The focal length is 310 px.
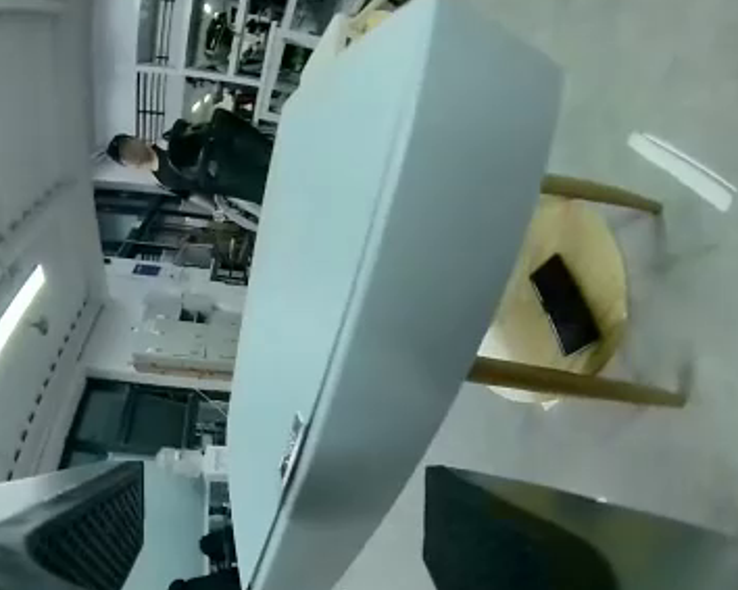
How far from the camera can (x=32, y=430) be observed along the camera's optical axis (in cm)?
206.8

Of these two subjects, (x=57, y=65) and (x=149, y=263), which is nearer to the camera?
(x=57, y=65)

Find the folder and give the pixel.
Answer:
(386, 201)

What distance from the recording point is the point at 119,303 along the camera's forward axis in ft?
13.119

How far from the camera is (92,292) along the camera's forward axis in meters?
3.661

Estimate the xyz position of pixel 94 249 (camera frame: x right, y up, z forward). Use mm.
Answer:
(-3744, 721, 3318)

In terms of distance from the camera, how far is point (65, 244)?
2.800 meters

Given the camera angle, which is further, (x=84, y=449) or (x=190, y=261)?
(x=190, y=261)

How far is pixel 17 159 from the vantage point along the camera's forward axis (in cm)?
164.6

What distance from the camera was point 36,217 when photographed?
196.5cm

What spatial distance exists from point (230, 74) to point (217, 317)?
3.033m

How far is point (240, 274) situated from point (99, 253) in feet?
8.538

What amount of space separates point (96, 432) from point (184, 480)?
53.17 inches

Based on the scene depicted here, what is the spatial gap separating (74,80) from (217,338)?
3623 mm

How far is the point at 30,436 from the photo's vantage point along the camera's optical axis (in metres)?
2.010

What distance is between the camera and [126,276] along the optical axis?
4.431 metres

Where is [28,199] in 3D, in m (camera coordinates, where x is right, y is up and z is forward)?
(-3.275, 1.066, 1.917)

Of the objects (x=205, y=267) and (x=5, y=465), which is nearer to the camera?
(x=5, y=465)
